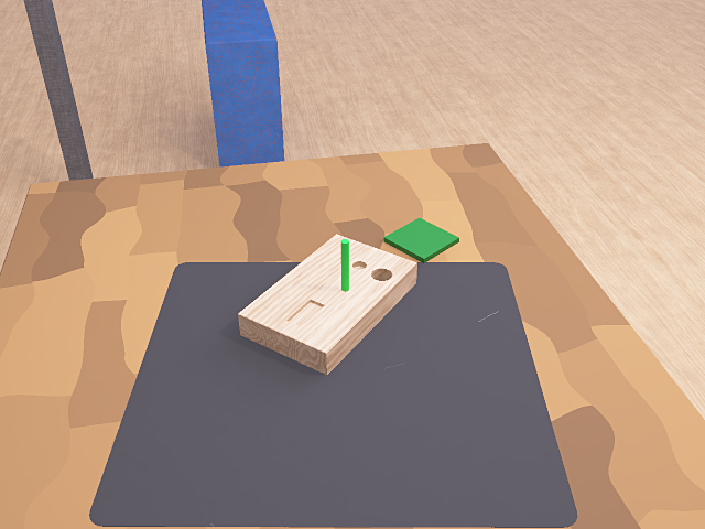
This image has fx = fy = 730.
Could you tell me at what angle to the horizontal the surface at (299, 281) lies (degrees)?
0
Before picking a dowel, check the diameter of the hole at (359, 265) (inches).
0.5
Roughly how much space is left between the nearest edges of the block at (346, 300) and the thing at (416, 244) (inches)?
1.2
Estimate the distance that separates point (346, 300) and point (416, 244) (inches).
5.1
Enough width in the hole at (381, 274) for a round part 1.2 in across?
no
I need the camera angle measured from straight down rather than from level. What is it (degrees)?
55
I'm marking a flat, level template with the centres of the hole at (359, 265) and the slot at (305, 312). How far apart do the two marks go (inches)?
3.1
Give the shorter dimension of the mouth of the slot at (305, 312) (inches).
0.6
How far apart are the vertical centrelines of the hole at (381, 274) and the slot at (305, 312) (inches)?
3.2
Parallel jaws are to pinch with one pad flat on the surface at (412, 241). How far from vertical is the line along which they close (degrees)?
0
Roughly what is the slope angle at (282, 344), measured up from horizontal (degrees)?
90
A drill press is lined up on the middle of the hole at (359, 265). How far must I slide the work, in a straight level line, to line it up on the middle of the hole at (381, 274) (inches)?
0.9
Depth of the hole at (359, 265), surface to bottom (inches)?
0.2
